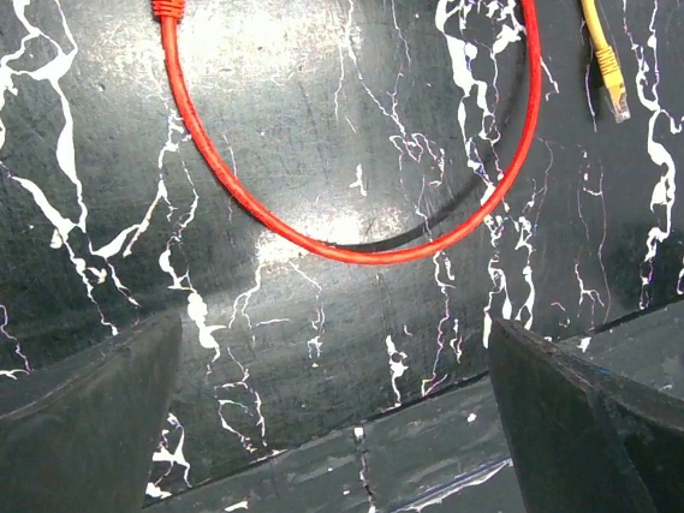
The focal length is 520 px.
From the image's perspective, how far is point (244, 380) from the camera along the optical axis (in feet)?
0.853

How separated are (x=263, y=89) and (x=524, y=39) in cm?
15.1

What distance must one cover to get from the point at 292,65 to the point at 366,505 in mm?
247

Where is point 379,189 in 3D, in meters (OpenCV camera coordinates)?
(0.019, -0.035, 0.269)

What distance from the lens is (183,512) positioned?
0.263 metres

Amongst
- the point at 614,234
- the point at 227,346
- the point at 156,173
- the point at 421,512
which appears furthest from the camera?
the point at 614,234

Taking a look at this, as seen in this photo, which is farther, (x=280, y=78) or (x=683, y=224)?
(x=683, y=224)

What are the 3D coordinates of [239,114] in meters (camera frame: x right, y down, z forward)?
(-0.046, -0.064, 0.236)

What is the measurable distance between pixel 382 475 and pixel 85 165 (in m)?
0.231

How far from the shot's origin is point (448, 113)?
277 mm

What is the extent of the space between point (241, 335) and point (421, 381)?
0.112 meters

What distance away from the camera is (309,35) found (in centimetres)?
24.2

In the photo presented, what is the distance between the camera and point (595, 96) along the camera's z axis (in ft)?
1.028

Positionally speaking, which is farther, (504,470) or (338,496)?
(504,470)

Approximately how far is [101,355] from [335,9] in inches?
7.82

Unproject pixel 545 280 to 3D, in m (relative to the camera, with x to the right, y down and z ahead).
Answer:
(0.127, 0.015, 0.324)

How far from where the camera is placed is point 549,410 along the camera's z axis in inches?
4.17

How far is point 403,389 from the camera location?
0.979ft

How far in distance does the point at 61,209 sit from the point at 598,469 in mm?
213

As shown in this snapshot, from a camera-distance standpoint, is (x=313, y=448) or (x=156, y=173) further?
(x=313, y=448)

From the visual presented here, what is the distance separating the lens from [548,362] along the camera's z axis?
0.108 m

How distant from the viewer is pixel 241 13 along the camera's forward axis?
0.229 metres

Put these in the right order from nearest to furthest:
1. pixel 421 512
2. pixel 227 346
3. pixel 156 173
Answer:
1. pixel 156 173
2. pixel 227 346
3. pixel 421 512
